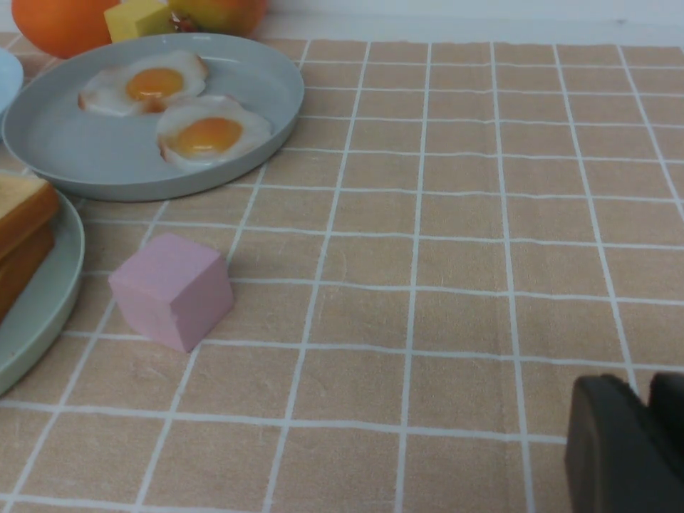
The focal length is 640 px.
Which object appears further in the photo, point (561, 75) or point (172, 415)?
point (561, 75)

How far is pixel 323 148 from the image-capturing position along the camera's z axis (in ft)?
1.344

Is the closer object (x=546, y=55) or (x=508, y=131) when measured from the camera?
(x=508, y=131)

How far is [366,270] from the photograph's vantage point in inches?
12.86

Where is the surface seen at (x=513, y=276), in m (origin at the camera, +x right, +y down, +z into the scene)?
(0.085, 0.010, 0.318)

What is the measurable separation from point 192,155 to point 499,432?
0.811ft

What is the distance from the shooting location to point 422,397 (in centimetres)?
26.9

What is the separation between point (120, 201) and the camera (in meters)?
0.377

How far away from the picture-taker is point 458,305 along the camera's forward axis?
306 mm

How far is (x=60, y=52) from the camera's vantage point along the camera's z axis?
50.5 cm

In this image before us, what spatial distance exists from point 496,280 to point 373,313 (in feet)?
0.211

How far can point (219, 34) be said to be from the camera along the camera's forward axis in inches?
19.62

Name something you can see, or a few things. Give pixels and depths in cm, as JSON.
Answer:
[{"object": "mint plate", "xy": [41, 313], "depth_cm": 31.2}]

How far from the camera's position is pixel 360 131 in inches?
16.62

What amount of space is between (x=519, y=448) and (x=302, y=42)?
14.98 inches

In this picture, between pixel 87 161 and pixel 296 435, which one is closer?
pixel 296 435

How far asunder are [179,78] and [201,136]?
0.078 meters

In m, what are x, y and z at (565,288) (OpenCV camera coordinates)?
(0.109, 0.015, 0.311)
